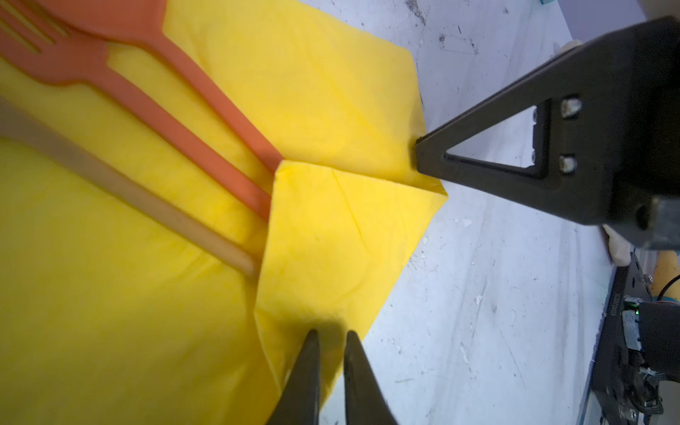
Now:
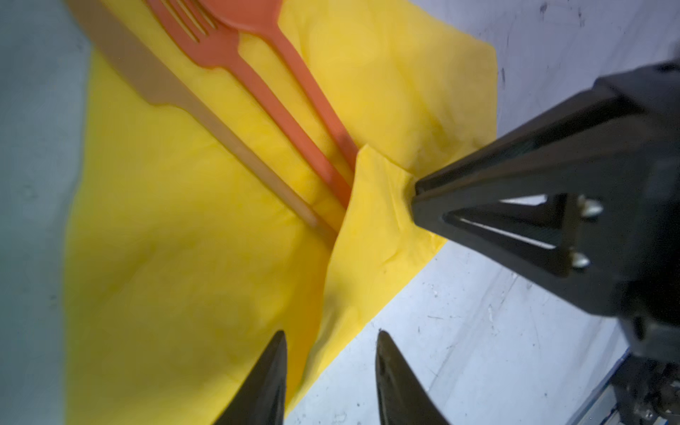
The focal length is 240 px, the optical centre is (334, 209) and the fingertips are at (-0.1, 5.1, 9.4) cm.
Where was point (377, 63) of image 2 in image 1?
[296, 69]
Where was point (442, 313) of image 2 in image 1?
[411, 372]
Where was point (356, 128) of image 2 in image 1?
[285, 142]
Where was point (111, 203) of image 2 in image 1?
out of view
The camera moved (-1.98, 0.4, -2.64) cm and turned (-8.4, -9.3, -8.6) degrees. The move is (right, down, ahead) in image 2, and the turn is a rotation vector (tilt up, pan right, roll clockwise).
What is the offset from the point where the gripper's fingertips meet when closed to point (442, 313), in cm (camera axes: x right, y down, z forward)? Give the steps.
Same point in image 1: (411, 372)
Lens distortion: small
Corrected for the turn = (411, 372) rotated by (8.4, 9.3, 8.6) degrees = (425, 344)
Shift in y = 344 − 313 = 31 px
Pixels from centre = 344 − 209 = 135 px
Depth = (focal length × move down − pixels from centre × move ahead) ÷ shift = (240 × 0.4 − 135 × (-2.64)) ÷ 31 = (96 − (-356.4)) ÷ 31 = 452.4 ÷ 31 = 14.6 cm
Right of the camera ≈ 6.6 cm
Down from the camera ≈ 6.0 cm
Offset = (right, down, depth) − fingertips = (6.6, 6.0, 14.6) − (-0.1, 5.1, 9.4) = (6.7, 0.9, 5.2) cm
Between the fingers? no
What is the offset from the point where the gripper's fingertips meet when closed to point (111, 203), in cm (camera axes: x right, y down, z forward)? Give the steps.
Same point in image 1: out of view, so can't triangulate
Estimated depth ≈ 9.2 cm
Right of the camera = (x − centre x) × depth ÷ focal length = (111 − 334) × 9.2 ÷ 240 = -8.5 cm
Down from the camera = (y − centre y) × depth ÷ focal length = (203 − 209) × 9.2 ÷ 240 = -0.2 cm
Offset = (right, down, depth) − fingertips = (-8.5, -0.2, 9.2) − (-0.1, 5.1, 9.4) = (-8.4, -5.3, -0.2) cm
Between the fingers? no
